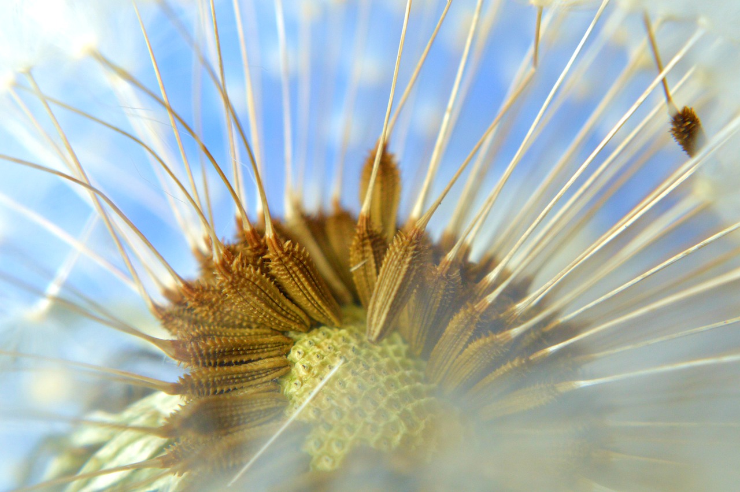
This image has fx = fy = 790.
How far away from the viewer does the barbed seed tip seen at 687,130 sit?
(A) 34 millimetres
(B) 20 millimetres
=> B
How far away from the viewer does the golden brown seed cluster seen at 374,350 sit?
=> 22 millimetres
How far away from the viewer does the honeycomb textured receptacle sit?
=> 21 millimetres
